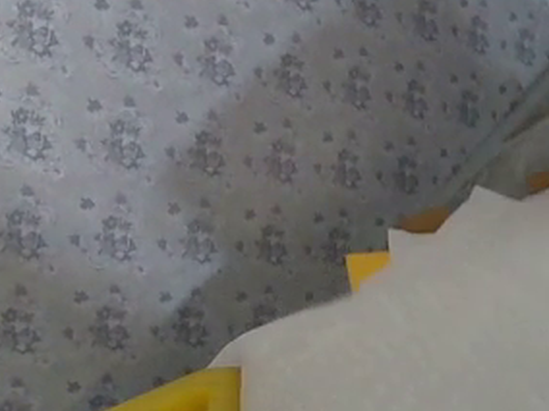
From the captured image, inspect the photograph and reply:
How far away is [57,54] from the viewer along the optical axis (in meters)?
0.611

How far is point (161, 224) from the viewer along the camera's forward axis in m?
0.711

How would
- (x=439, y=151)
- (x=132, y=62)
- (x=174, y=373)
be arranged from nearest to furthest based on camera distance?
(x=132, y=62)
(x=174, y=373)
(x=439, y=151)

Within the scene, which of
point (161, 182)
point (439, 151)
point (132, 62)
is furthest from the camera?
point (439, 151)

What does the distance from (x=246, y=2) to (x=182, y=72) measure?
9.1cm

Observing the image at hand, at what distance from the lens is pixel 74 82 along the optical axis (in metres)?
0.626

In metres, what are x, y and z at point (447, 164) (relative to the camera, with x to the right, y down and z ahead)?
(0.202, -0.049, 0.904)

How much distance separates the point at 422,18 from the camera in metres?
0.824

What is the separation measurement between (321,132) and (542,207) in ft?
0.734

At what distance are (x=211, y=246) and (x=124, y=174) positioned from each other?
0.404ft

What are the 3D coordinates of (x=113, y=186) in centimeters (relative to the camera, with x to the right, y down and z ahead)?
(-14.4, -1.8, 67.3)

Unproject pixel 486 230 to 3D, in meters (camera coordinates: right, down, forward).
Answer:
(0.201, 0.023, 0.742)

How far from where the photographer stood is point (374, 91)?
0.813 meters

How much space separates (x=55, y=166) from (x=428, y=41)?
0.436 meters

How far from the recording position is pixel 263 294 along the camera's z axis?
80.1 centimetres

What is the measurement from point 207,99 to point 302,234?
19.0 centimetres

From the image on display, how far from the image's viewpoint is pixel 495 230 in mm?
737

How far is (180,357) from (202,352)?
0.072ft

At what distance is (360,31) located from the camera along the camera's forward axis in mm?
782

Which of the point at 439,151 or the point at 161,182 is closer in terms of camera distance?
the point at 161,182

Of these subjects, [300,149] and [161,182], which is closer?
[161,182]

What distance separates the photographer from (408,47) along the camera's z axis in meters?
0.823
